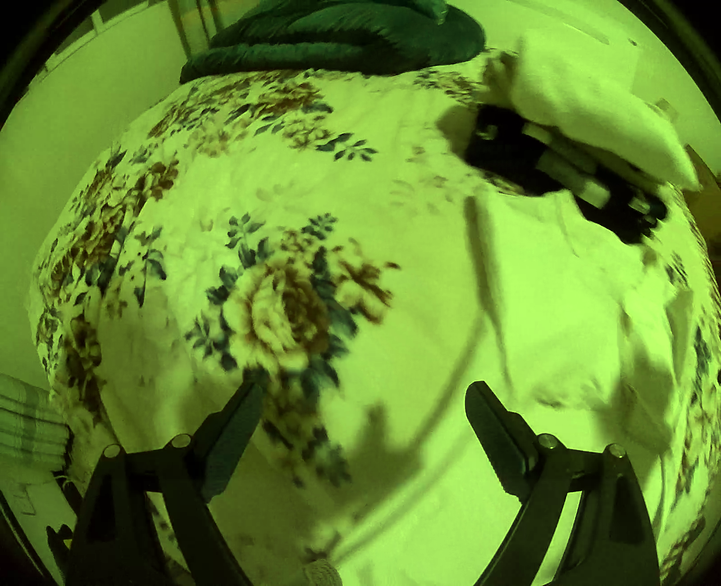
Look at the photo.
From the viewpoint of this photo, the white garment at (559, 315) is 21.5 cm away.
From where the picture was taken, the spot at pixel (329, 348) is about 21.5 cm away.
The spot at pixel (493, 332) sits 21.3 cm from the camera.
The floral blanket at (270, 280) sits 24.2 cm from the camera.
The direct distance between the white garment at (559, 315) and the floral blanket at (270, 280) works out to 27.4 cm.
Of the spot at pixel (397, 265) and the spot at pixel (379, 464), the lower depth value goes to the spot at pixel (379, 464).
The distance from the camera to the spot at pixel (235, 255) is 25.5 cm.
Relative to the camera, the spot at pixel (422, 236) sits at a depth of 25.5 cm.
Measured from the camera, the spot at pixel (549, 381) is 19.1 cm away.
